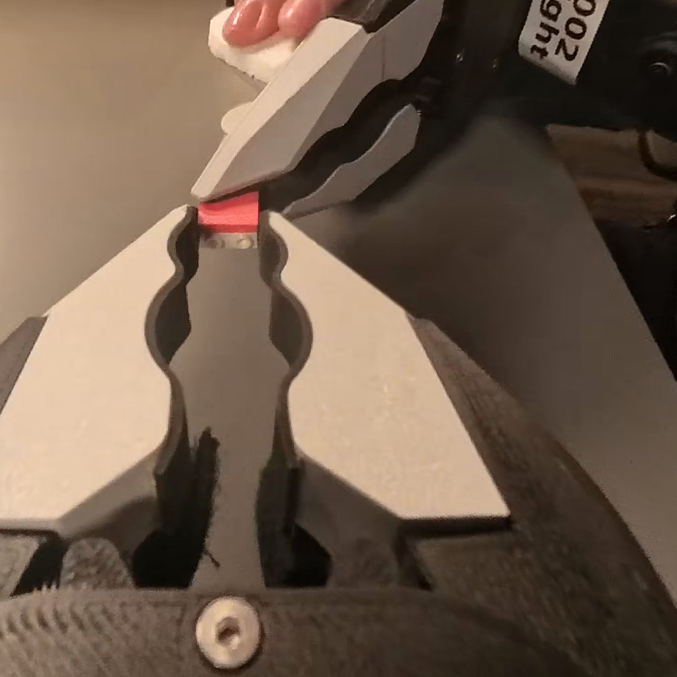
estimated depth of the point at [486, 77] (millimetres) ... 217
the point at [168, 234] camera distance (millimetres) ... 111
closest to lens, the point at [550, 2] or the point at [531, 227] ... point at [550, 2]
